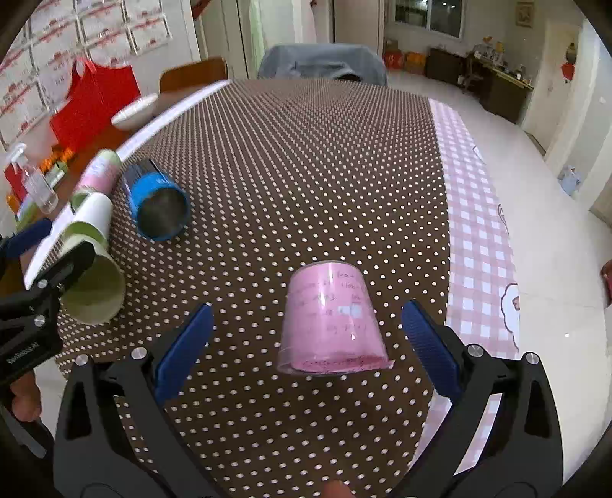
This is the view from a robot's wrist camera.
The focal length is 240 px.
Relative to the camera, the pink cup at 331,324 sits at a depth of 12.7 cm.
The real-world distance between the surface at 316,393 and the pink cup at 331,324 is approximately 7.1 cm.
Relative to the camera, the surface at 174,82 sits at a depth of 81.1 cm.
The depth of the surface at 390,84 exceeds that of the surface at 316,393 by 246.4 cm.
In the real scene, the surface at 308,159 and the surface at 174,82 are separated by 101.2 cm, point to point.
